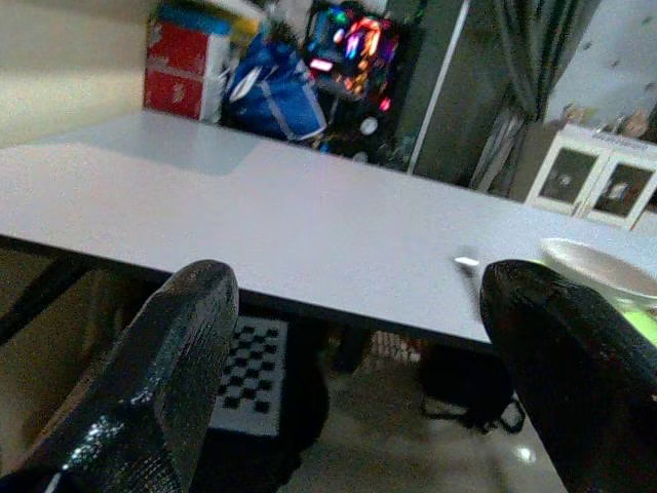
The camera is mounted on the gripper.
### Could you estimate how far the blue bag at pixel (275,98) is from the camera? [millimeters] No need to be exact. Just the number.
1059

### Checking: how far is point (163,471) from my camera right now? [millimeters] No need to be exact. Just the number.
62

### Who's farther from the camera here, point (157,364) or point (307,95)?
point (307,95)

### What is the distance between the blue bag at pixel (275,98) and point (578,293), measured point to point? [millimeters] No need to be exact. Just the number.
1069

